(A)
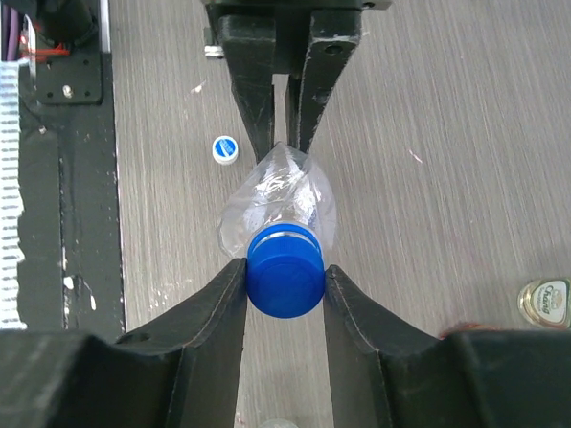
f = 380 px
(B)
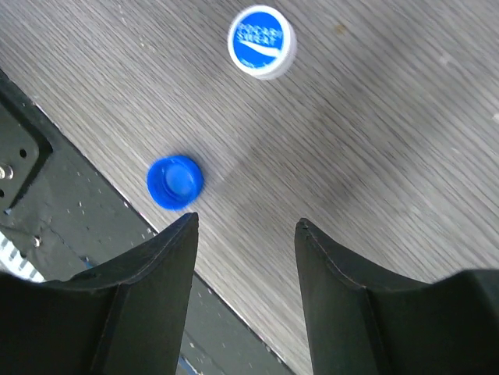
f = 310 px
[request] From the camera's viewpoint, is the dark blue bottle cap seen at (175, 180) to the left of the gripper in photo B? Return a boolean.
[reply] true
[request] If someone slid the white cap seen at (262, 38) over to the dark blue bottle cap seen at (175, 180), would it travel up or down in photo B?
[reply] down
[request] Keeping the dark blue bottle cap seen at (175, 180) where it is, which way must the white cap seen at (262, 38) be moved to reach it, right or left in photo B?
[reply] left
